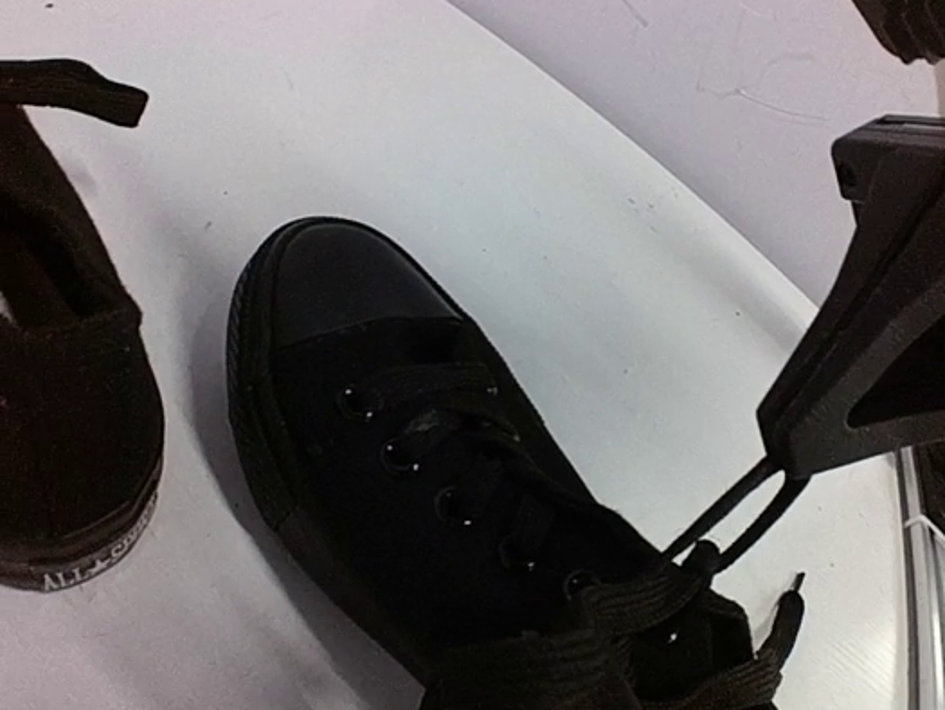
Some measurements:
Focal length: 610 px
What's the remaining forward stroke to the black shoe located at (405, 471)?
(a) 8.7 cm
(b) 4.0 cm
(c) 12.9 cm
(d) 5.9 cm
b

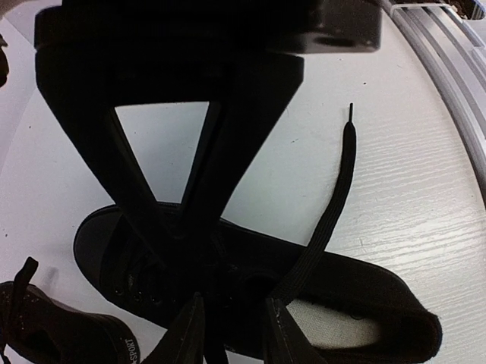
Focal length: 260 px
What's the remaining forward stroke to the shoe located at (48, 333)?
0.6 cm.

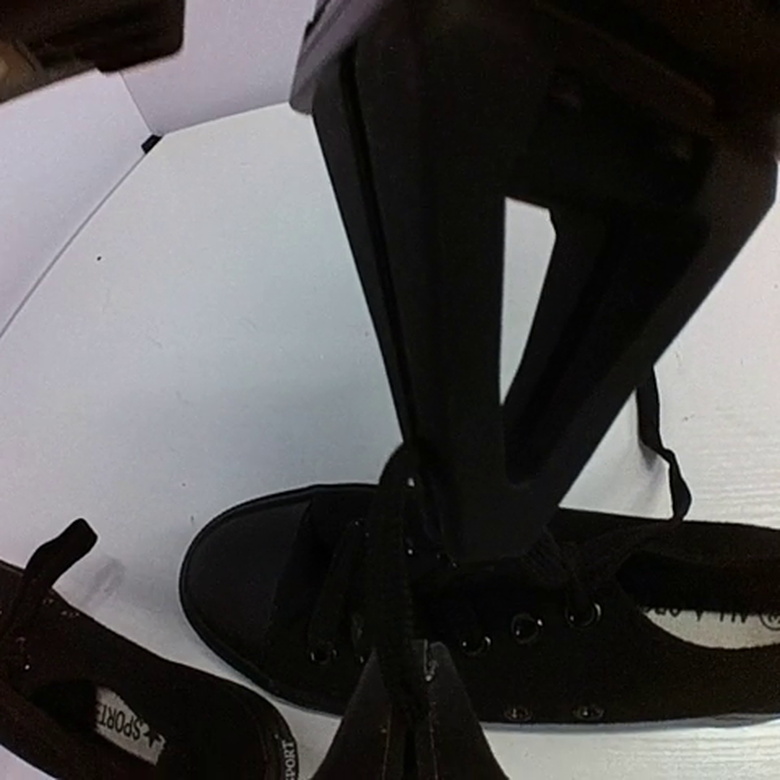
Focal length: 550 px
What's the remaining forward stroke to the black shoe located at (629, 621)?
2.5 cm.

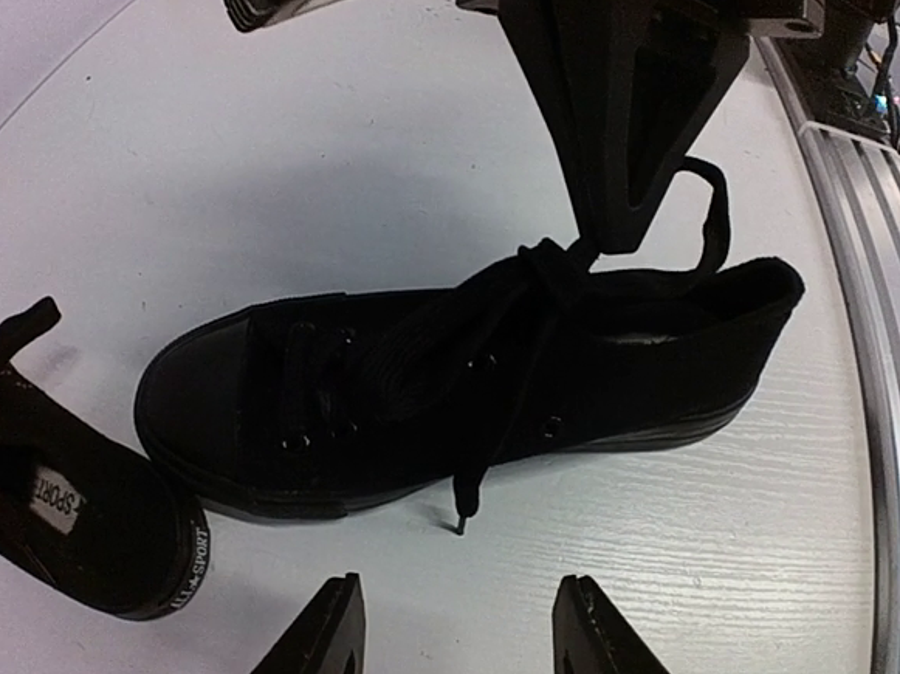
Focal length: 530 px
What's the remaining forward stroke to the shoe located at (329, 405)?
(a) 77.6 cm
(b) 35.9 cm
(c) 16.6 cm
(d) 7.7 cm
d

